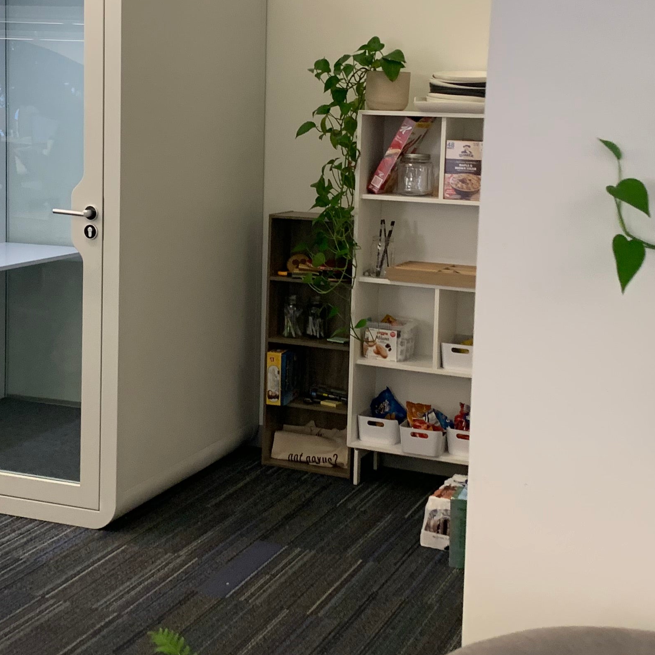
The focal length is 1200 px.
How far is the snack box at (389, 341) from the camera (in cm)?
454.7
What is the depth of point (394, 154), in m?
4.500
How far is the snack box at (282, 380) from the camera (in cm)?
477.3
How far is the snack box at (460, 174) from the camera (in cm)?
435.5
